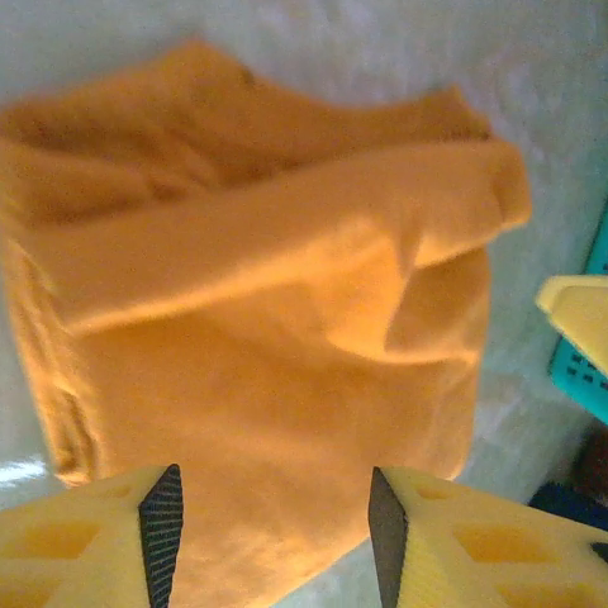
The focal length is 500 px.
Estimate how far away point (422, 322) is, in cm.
21.3
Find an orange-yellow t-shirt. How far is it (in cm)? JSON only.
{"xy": [256, 317], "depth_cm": 17.3}
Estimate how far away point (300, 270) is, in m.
0.15
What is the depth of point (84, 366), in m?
0.14
